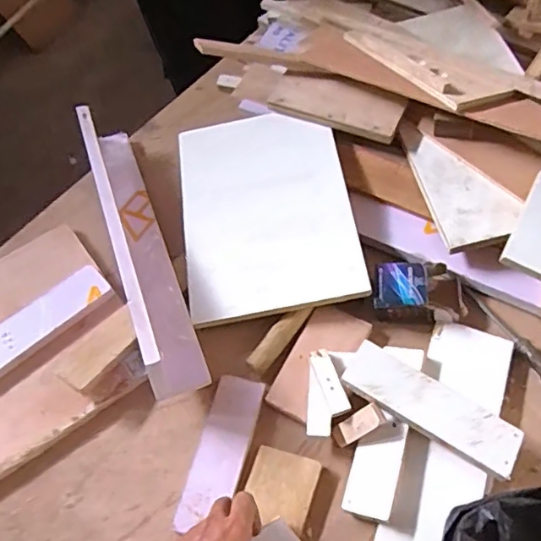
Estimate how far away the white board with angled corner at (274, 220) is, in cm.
85.1
